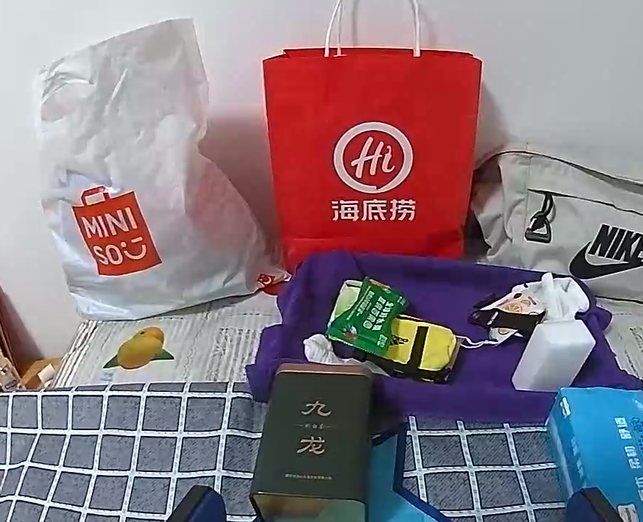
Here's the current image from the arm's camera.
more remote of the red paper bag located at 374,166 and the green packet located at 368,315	the red paper bag
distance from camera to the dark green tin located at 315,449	0.288 m
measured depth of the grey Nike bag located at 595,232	0.484 m
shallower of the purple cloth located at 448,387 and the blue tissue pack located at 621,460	the blue tissue pack
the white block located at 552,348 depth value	0.334 m
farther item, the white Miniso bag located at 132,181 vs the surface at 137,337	the surface at 137,337
